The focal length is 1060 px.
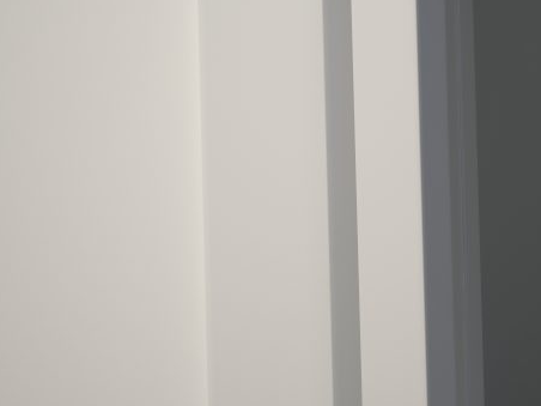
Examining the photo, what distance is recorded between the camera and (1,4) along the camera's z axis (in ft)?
1.15

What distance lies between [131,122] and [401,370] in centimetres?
11

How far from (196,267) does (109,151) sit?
48mm

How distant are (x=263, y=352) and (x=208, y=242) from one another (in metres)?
0.03

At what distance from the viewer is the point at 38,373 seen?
13.7 inches

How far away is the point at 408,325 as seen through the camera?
0.89ft

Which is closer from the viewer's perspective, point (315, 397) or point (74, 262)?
point (315, 397)

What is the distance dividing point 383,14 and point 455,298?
0.08 meters

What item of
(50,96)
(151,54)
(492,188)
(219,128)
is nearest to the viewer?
(219,128)

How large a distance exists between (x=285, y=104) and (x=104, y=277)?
0.09 m

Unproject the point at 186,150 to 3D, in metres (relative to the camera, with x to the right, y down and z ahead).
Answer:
(-0.02, -0.02, 0.31)

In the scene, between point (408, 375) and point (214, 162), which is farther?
point (214, 162)

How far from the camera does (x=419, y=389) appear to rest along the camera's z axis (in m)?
0.27

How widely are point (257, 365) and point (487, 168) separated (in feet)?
1.05

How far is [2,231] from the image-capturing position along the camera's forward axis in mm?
354

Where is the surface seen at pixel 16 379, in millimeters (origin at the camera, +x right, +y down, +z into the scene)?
(-83, 57, 352)

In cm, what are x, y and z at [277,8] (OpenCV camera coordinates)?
(0, -5, 29)

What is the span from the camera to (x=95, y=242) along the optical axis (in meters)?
0.33

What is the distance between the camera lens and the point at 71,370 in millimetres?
339

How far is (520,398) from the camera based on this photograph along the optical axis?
62 cm

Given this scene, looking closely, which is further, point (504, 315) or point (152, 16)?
point (504, 315)

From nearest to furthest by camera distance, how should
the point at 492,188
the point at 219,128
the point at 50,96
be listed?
the point at 219,128 < the point at 50,96 < the point at 492,188

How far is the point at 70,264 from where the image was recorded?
1.11 feet
